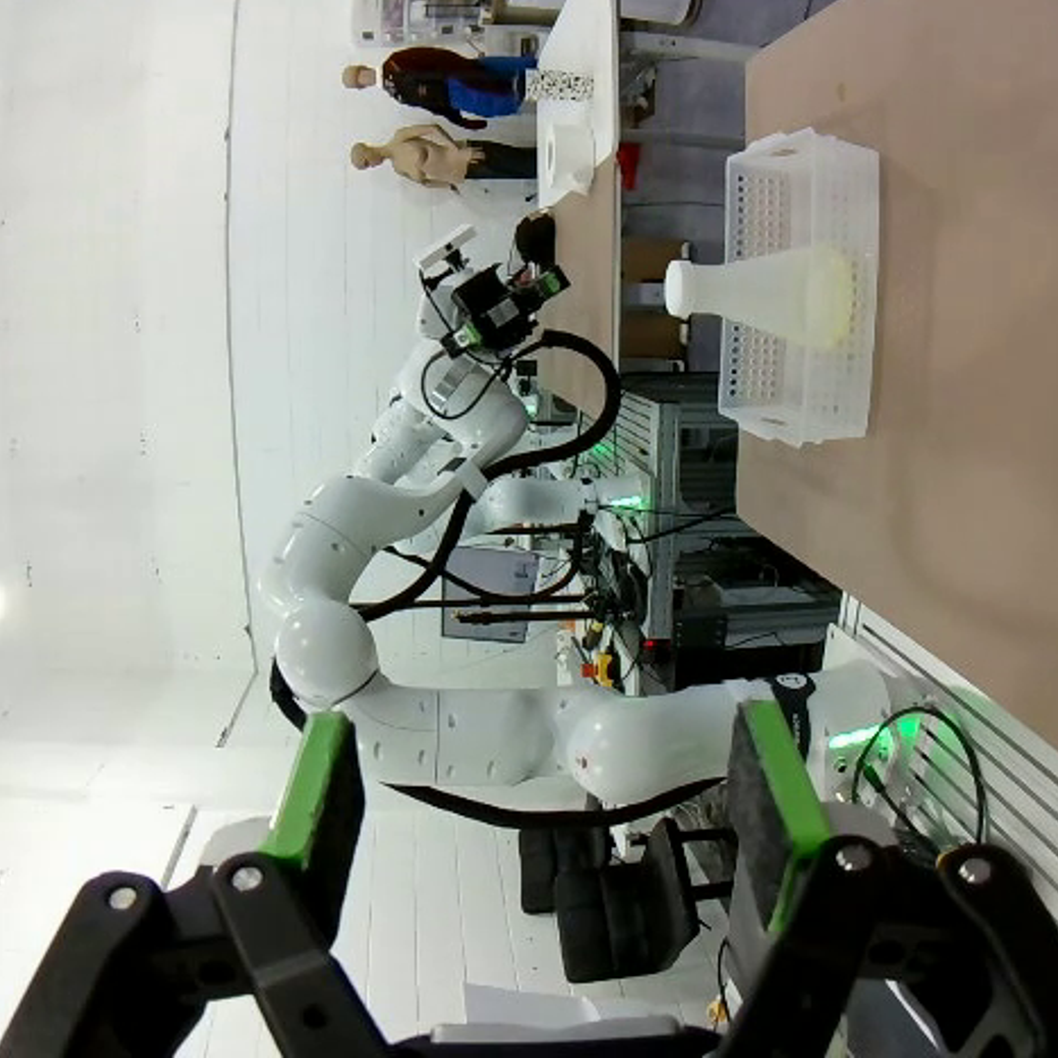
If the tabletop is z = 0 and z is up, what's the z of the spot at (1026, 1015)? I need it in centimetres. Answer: Roughly 34.9 centimeters.
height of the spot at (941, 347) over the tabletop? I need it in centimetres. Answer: Roughly 0.0 centimeters.
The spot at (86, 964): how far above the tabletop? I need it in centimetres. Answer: Roughly 45.7 centimeters.
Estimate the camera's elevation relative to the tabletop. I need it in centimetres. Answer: Roughly 41.4 centimeters.
